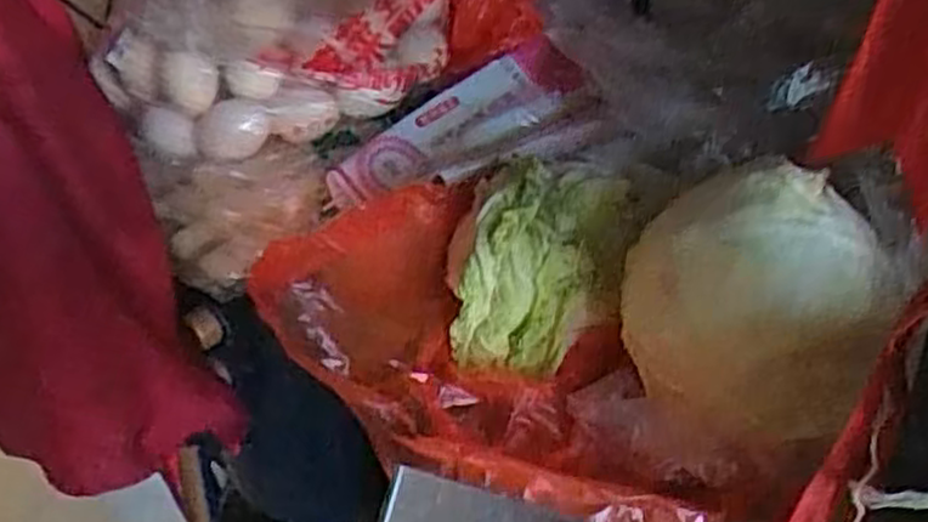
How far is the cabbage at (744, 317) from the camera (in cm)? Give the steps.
Edge pixels: (762, 158), (762, 442)
Physical size ≈ 13.3 cm
Size in pixels = 442 - 158 = 284 px
Focal length ≈ 900 px
Distance from the camera = focal length * physical size / size in pixels = 900 * 13.3 / 284 = 42.1 cm
